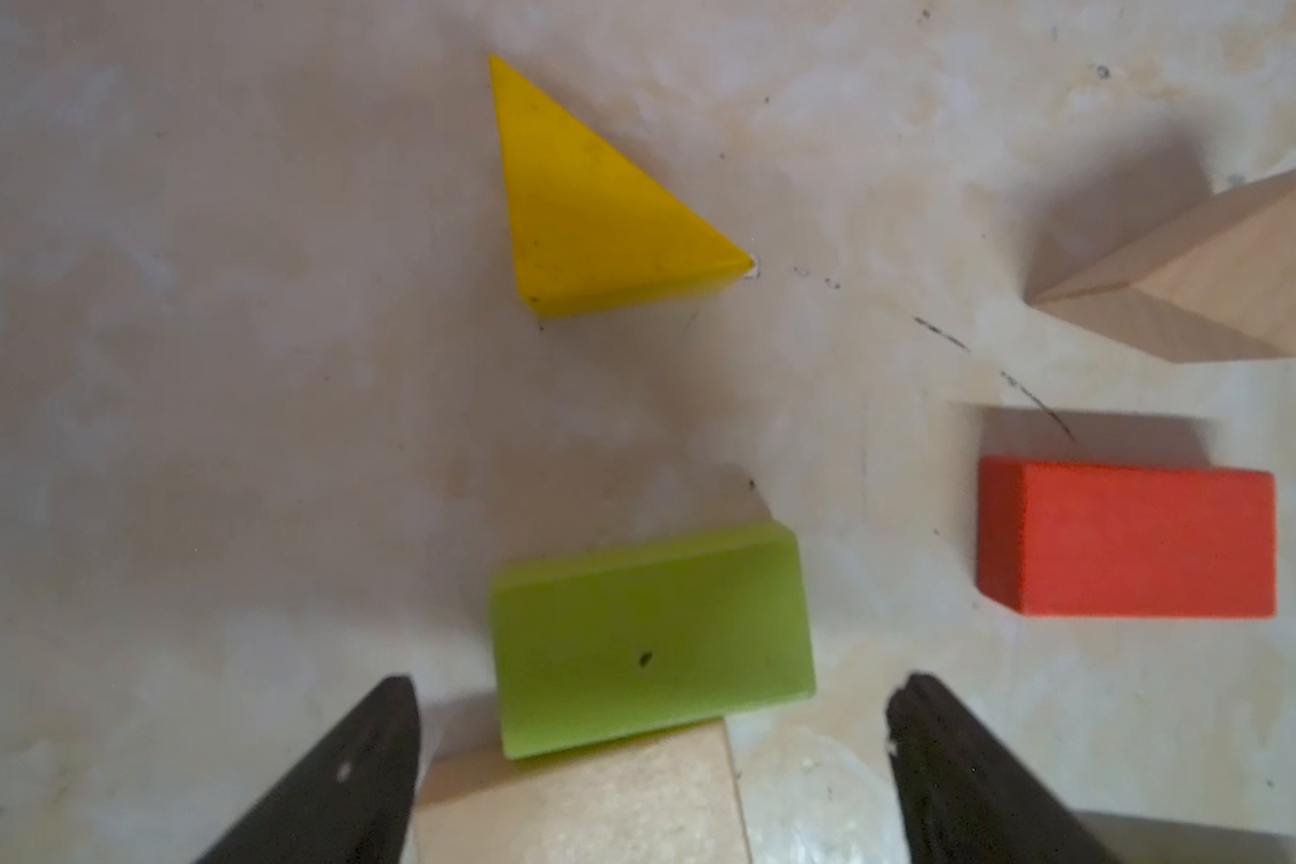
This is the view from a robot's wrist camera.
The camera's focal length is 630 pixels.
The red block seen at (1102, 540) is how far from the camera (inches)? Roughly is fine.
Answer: The camera sees the red block seen at (1102, 540) at a depth of 5 inches.
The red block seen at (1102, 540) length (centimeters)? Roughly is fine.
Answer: The span of the red block seen at (1102, 540) along its longest direction is 6 centimeters.
